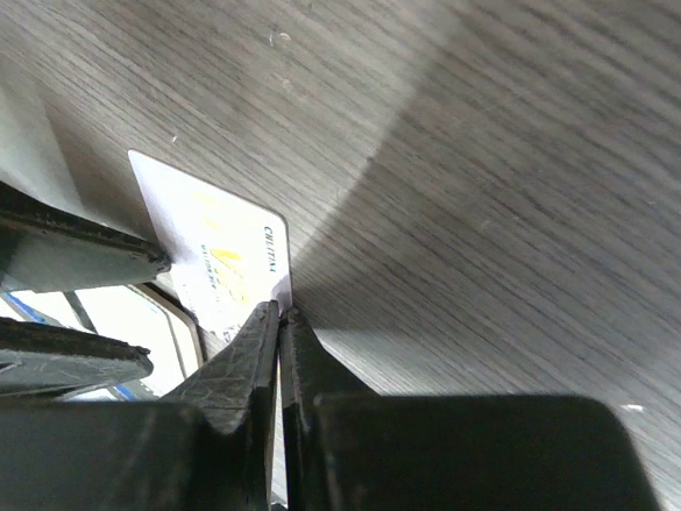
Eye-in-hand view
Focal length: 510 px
Pixel (260, 329) sits 11.9 centimeters from the camera.
In this photo, of pixel (603, 324) and pixel (80, 247), the one closer to the camera is pixel (603, 324).
Pixel (112, 342) appears at a camera distance of 14.1 centimeters.
Going straight from pixel (290, 282) to pixel (112, 342) covers 5.6 centimeters.
The image puts pixel (496, 127) at a depth of 7.5 centimeters.
Of pixel (75, 303) and pixel (290, 282), the camera is closer to pixel (290, 282).
